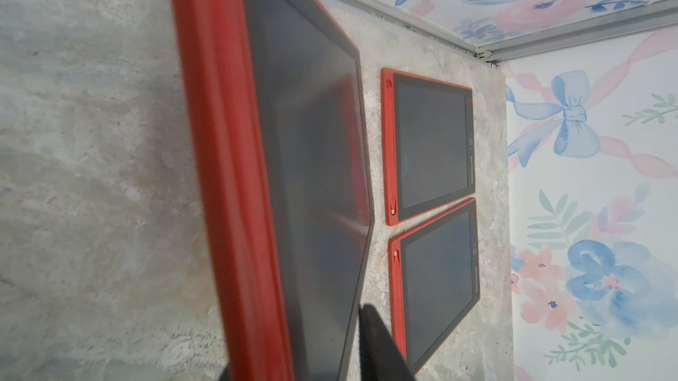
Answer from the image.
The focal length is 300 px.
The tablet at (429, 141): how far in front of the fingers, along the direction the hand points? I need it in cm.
About 25.2 cm.
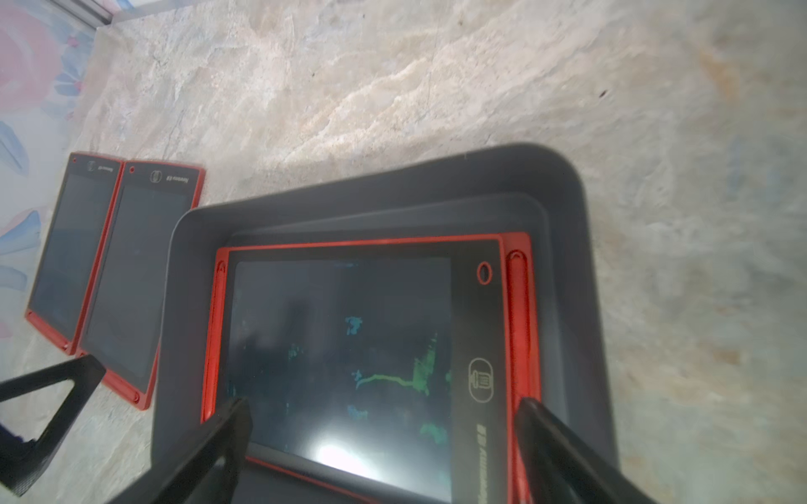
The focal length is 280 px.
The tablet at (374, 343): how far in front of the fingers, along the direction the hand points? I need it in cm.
About 7.6 cm.
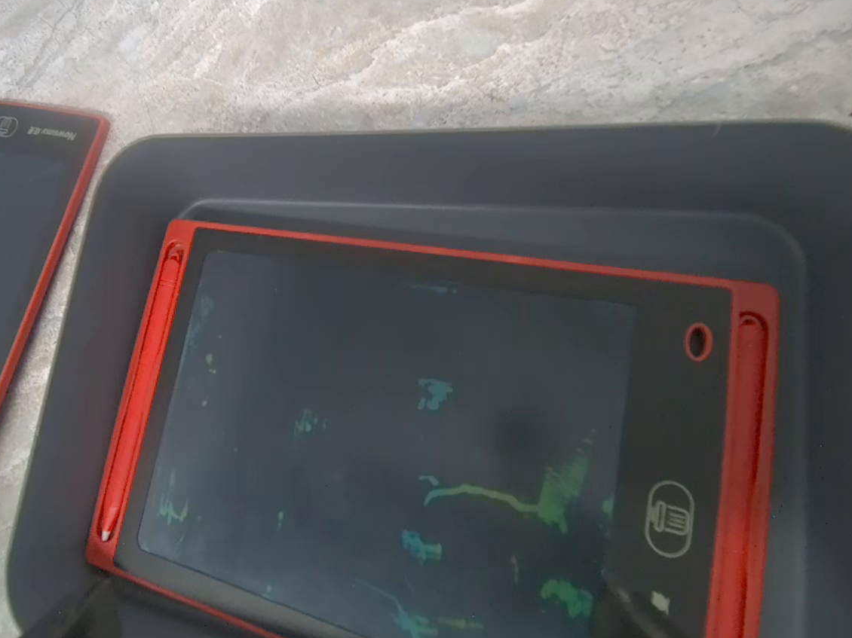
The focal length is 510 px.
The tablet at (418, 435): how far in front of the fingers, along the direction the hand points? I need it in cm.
About 8.0 cm.
